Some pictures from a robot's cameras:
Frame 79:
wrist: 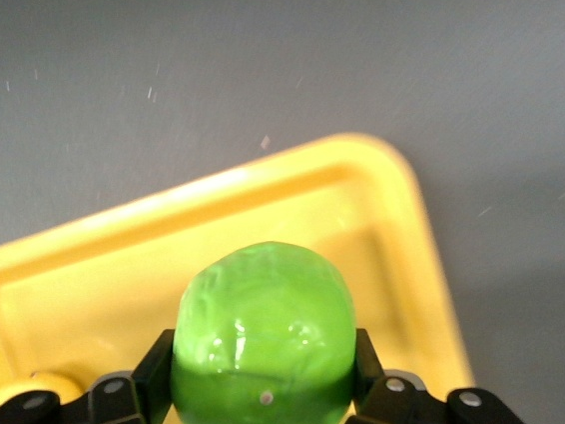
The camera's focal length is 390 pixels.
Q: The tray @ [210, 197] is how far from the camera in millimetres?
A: Around 214 millimetres.
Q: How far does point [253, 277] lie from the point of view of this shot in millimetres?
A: Around 127 millimetres.
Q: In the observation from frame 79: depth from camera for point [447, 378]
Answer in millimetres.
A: Around 205 millimetres.
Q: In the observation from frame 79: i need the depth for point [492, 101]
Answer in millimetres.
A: Around 211 millimetres.
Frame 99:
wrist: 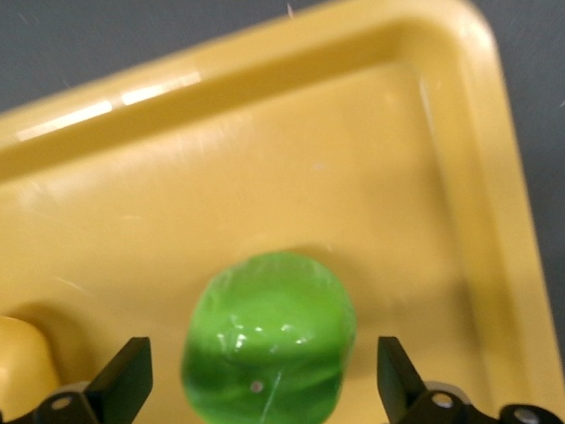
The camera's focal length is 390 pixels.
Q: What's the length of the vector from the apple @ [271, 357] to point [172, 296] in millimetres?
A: Around 89 millimetres.
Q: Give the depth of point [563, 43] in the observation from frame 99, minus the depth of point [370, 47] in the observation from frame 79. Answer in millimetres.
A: -44 millimetres.
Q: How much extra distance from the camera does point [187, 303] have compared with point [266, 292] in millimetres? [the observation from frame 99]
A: Around 61 millimetres.
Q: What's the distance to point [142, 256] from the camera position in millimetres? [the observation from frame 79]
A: Around 254 millimetres.
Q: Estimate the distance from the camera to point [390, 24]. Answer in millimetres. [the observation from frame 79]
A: Around 215 millimetres.
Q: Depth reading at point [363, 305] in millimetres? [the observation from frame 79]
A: Around 233 millimetres.
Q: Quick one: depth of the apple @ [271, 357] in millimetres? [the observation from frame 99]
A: Around 139 millimetres.
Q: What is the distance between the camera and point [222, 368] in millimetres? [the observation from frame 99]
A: Around 141 millimetres.
